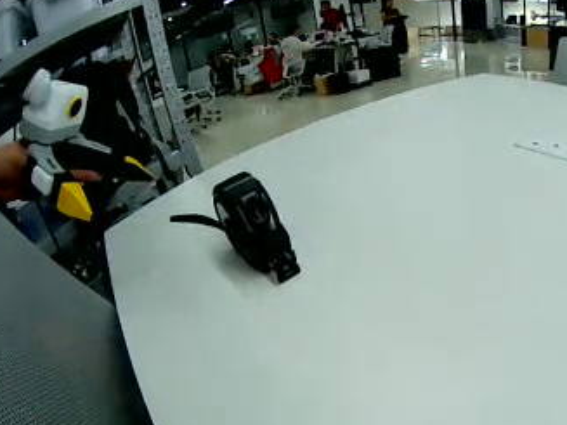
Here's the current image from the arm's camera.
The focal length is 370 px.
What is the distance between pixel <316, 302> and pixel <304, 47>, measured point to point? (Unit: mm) A straight line from pixel <316, 302> to pixel <304, 47> would be 4708 mm long.
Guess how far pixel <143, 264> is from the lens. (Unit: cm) From the lens, pixel <143, 264> is about 45.9 cm away.
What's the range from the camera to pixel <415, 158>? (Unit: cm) The distance between the lens and pixel <415, 158> is 49.5 cm.
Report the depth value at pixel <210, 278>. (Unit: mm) Pixel <210, 278> appears at a camera distance of 379 mm.
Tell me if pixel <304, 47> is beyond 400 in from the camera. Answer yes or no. No.
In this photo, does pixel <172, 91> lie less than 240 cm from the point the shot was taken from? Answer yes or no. Yes.
